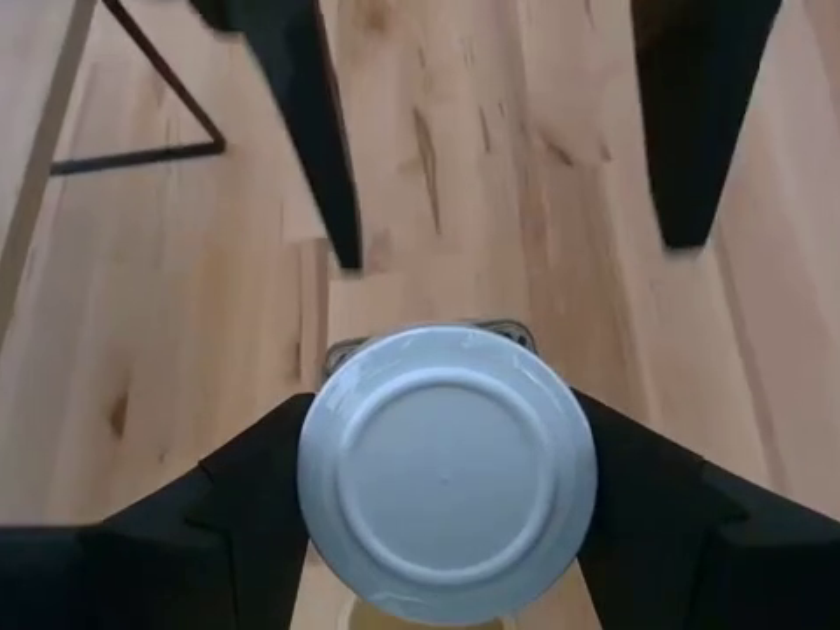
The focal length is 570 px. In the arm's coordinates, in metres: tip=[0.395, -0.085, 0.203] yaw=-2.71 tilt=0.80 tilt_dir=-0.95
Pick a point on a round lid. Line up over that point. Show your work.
Round lid: at (448, 452)
Going straight down, the gripper lands at: (439, 418)
Offset right in the image: about 0.004 m
Offset up in the image: about -0.012 m
Image right, in the arm's axes = (cos(yaw), sin(yaw)) = (cos(-2.71), sin(-2.71)) = (-0.908, -0.418)
Image up, in the arm's axes = (-sin(yaw), cos(yaw)) = (0.418, -0.908)
Move = offset right * image right + offset up * image up = 0.004 * (-0.908, -0.418) + (-0.012) * (0.418, -0.908) = (-0.009, 0.009) m
New position = tip + move = (0.395, -0.085) + (-0.009, 0.009) = (0.386, -0.076) m
Distance to move = sqrt((-0.009)^2 + 0.009^2) = 0.013 m
Lined up before the move (within 0.02 m)? 0.013 < 0.02, so yes
